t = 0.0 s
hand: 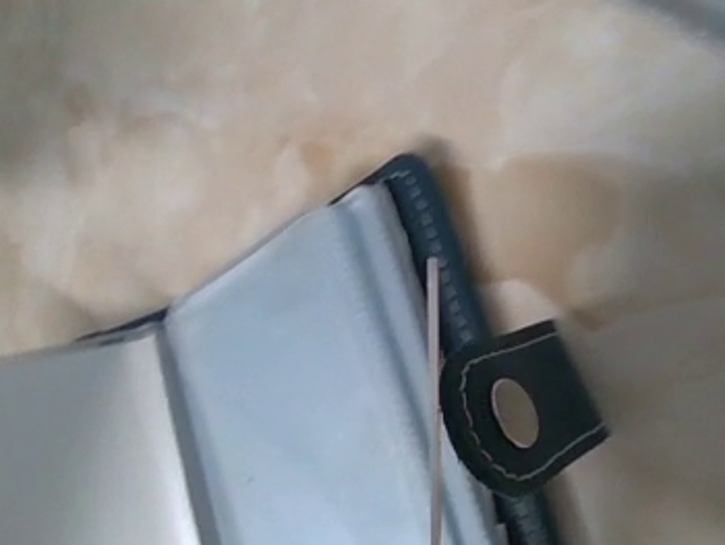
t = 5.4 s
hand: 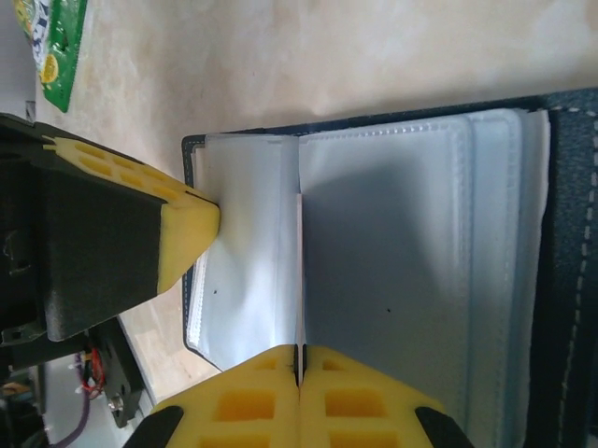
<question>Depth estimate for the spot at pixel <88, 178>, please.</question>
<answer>10.3 cm, roughly.</answer>
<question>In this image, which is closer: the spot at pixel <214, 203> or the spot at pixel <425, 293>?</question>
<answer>The spot at pixel <425, 293> is the nearer one.</answer>
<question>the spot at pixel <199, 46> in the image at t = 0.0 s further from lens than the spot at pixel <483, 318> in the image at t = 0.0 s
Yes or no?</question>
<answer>Yes.</answer>
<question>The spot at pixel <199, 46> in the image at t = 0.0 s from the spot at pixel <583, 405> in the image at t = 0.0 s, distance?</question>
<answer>My estimate is 13.3 cm.</answer>
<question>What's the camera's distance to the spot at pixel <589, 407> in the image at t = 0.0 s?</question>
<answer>Looks like 13.6 cm.</answer>
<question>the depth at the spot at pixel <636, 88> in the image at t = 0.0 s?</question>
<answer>Roughly 13.7 cm from the viewpoint.</answer>
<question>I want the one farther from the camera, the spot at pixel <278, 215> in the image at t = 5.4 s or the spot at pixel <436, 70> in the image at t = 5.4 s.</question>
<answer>The spot at pixel <278, 215> in the image at t = 5.4 s is the farther one.</answer>
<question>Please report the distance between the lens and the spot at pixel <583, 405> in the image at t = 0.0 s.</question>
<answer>Estimated at 13.5 cm.</answer>
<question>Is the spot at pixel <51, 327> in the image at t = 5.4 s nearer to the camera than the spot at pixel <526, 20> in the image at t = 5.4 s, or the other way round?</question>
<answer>Going with the spot at pixel <526, 20> in the image at t = 5.4 s.</answer>
